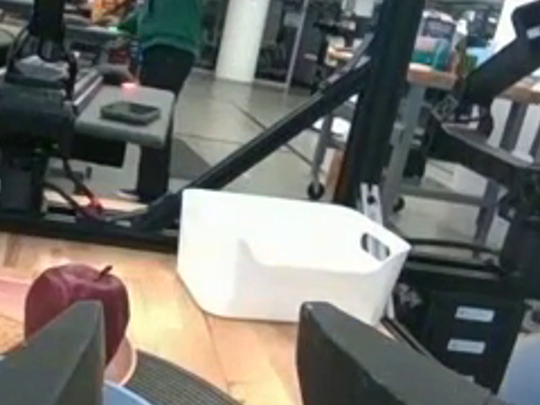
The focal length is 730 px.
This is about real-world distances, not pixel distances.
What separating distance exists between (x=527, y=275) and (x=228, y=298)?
421mm

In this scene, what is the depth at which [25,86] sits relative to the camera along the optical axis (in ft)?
2.344

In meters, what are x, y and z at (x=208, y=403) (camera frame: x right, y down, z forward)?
(-0.043, 0.137, 0.495)

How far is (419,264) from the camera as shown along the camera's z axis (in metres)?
0.878

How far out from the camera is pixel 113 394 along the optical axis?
13.43 inches

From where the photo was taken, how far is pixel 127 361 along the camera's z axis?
0.469m

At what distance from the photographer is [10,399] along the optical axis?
7.0 cm

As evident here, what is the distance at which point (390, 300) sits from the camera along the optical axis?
0.754 meters

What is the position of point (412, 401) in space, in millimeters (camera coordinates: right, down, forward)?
(14, 20, 77)

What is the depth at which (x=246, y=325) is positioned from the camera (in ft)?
2.108

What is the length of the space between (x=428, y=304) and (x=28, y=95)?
19.65 inches

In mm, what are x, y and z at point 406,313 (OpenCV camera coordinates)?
(151, 129, 882)

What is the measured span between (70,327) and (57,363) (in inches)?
0.50

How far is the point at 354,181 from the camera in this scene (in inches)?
32.61

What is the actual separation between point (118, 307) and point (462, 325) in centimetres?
53.9

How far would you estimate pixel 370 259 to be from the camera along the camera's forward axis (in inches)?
30.38
